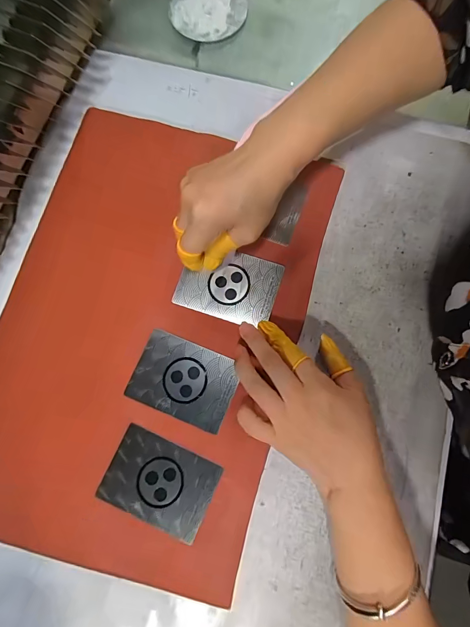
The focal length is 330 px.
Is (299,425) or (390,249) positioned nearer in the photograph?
(299,425)

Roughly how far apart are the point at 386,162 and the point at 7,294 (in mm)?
383

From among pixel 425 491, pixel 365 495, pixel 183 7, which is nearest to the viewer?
pixel 365 495

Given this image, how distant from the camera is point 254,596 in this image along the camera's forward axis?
10.79 inches

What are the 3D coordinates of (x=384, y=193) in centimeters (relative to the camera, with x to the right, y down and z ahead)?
(14.7, -11.8, 29.7)

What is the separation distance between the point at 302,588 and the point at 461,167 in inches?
15.71

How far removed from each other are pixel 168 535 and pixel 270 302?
0.665ft

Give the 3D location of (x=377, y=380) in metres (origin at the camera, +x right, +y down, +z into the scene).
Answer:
(0.129, 0.058, 0.282)

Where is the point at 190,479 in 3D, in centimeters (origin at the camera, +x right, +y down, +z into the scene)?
(-3.3, 13.3, 28.2)

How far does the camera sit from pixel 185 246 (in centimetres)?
25.5

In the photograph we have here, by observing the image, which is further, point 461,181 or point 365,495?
point 461,181

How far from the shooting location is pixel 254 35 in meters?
0.344

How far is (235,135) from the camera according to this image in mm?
334

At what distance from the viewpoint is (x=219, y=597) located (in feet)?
0.907

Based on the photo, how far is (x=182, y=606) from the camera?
278 mm

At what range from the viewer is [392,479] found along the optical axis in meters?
0.267

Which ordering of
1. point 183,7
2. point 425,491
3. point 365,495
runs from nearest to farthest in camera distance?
point 365,495, point 425,491, point 183,7

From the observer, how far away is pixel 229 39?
341mm

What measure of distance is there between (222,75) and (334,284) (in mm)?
252

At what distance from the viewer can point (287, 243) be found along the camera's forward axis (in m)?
0.296

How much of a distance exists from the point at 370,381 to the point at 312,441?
0.268ft

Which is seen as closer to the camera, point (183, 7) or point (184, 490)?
point (184, 490)

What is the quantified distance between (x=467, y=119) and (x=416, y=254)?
0.184 metres
